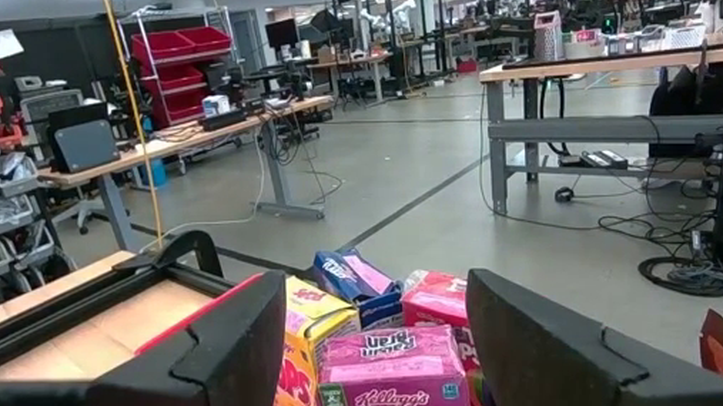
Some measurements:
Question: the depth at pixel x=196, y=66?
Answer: 189.5 in.

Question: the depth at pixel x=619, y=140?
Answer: 88.3 in.

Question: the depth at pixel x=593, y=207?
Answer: 103.9 in.

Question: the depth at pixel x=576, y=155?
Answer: 107.2 in.

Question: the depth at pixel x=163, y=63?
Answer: 175.5 in.

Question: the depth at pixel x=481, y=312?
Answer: 3.9 in.

